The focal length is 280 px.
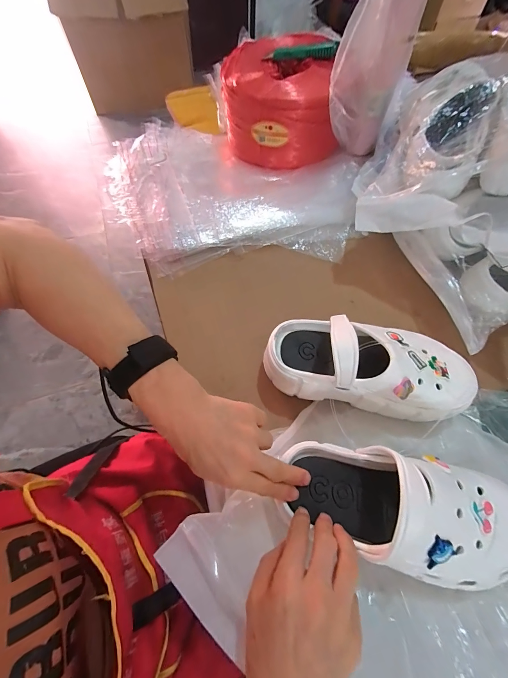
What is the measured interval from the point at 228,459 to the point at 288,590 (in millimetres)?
99

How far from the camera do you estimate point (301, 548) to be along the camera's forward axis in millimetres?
230

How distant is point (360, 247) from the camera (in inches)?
20.49

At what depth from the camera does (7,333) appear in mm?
1203

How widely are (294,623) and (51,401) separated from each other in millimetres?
1221

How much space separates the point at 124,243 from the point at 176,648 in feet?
4.892

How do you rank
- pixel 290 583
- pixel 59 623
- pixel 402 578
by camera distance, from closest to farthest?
pixel 59 623 → pixel 290 583 → pixel 402 578

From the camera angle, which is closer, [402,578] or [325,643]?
[325,643]

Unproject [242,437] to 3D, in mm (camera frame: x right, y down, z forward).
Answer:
(-10, 85, 246)

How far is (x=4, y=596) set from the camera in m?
0.153

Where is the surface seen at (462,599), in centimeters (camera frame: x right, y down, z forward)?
(20.6, 25.7, 28.1)

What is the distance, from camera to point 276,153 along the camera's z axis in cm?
57.9

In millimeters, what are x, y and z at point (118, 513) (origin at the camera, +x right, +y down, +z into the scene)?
(-190, 244, 398)

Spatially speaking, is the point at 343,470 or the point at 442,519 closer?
the point at 442,519

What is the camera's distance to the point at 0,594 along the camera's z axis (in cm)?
15.1

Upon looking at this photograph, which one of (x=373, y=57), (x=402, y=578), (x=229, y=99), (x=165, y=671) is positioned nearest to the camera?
(x=402, y=578)

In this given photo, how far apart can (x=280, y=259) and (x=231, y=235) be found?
0.310 ft

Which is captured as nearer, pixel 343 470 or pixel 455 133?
pixel 343 470

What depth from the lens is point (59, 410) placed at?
1092 millimetres

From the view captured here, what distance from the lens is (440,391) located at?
0.318 meters

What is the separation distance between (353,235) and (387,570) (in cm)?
49.8

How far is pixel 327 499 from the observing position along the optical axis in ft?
0.929

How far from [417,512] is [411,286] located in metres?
0.361
